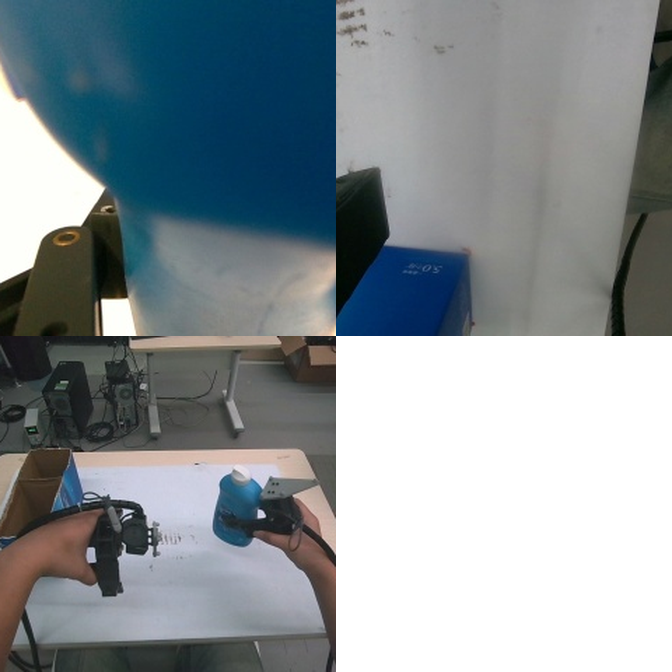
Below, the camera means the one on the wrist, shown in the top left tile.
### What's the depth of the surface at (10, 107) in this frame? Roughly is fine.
approximately 0.40 m

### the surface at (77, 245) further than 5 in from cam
no

